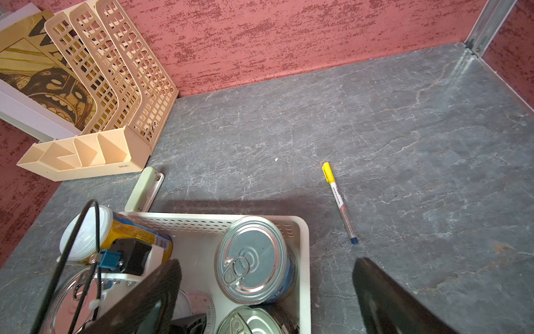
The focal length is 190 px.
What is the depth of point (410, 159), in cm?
33.7
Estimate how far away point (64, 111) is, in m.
0.493
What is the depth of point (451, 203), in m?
0.286
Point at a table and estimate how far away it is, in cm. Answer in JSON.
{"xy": [404, 144], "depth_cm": 35.5}
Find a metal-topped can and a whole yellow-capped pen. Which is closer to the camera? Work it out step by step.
Metal-topped can: at (260, 245), depth ≈ 21.7 cm
Whole yellow-capped pen: at (339, 202), depth ≈ 32.0 cm
Compare the depths: 21.7 < 32.0
Closer: metal-topped can
